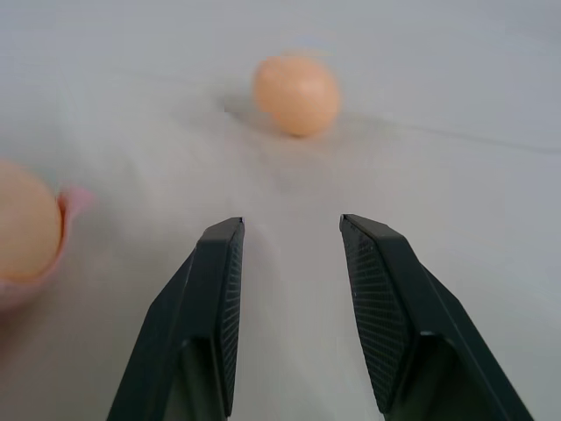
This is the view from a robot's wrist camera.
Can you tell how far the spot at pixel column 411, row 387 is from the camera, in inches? 2.4 in
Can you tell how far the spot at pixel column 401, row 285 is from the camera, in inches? 2.5 in
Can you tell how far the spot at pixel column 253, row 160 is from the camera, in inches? 7.5 in
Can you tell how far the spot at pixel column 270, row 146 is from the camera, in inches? 7.9 in
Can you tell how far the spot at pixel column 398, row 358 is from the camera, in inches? 2.4 in
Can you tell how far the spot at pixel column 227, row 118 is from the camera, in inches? 8.7 in
